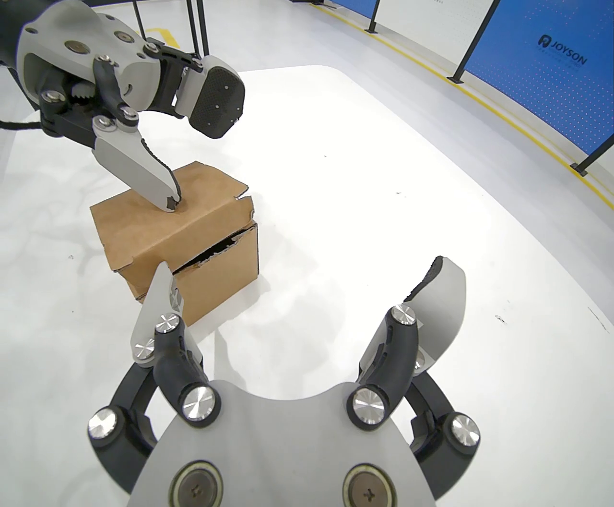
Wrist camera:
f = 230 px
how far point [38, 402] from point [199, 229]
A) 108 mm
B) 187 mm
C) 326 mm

B

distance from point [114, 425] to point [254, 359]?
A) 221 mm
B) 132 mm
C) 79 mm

B

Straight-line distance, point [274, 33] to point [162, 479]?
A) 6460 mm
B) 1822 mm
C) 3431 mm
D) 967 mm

C

